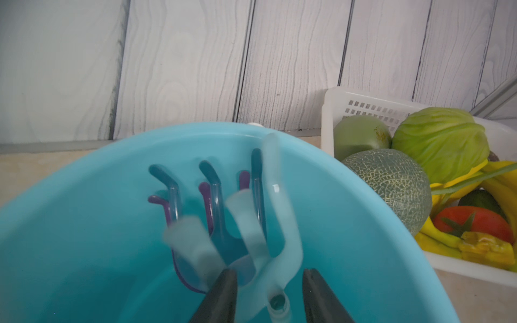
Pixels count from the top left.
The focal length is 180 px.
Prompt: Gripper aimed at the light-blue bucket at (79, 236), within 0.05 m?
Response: Nope

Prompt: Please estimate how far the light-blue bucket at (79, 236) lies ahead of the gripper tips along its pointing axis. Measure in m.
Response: Roughly 0.015 m

